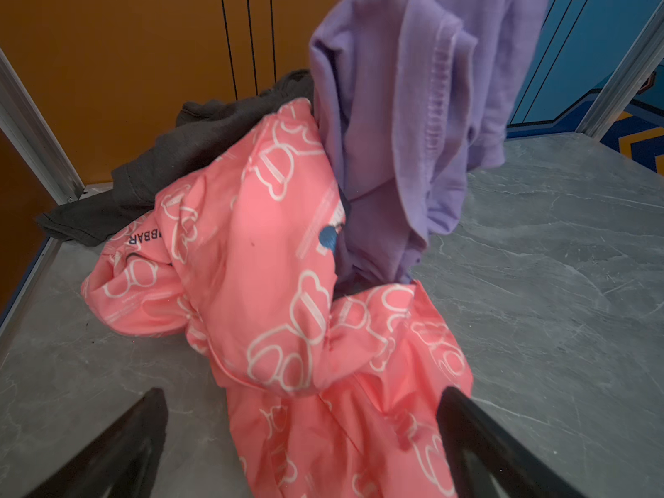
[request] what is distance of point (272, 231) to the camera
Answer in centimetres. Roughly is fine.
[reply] 14 cm.
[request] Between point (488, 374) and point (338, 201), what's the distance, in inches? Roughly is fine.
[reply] Somewhere around 11 in.
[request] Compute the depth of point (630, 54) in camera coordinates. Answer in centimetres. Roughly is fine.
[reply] 67 cm.
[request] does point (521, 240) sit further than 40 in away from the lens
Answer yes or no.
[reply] no
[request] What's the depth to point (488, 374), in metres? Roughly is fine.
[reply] Close to 0.32 m.
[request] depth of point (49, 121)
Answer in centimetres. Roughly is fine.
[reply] The depth is 42 cm.
